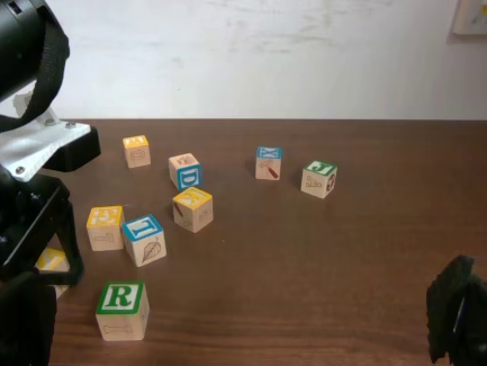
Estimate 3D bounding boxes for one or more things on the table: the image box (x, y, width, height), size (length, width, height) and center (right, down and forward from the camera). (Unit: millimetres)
- wooden letter block: [123, 214, 43, 53], [32, 27, 33], [-92, 55, 336] mm

